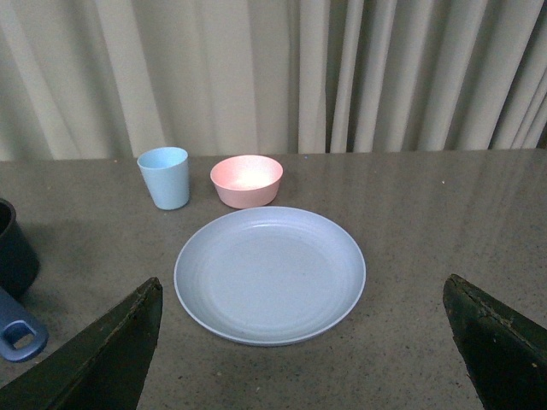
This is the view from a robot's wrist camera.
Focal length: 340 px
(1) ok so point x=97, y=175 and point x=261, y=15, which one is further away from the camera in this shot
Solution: point x=97, y=175
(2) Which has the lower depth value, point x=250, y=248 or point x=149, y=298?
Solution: point x=149, y=298
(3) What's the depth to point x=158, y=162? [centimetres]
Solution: 56.9
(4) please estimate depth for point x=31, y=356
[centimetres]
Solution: 25.2
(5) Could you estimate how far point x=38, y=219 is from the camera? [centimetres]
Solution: 54.8
